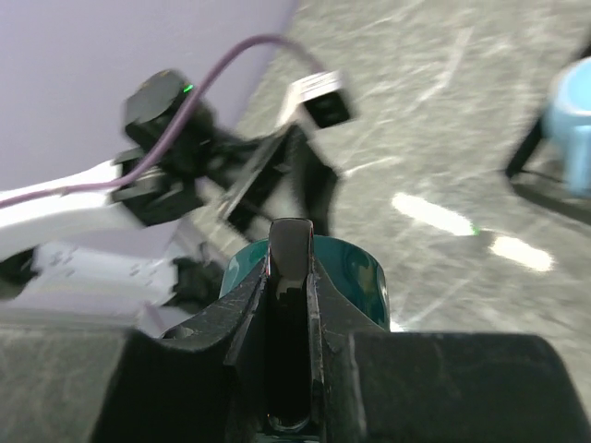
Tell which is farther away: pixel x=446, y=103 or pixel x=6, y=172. Pixel x=6, y=172
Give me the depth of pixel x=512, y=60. 487mm
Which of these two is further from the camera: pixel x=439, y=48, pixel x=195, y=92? Pixel x=439, y=48
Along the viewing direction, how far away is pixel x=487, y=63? 510mm
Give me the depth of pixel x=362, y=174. 596mm
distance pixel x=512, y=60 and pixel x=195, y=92 433mm
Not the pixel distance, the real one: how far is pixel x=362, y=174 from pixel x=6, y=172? 639mm
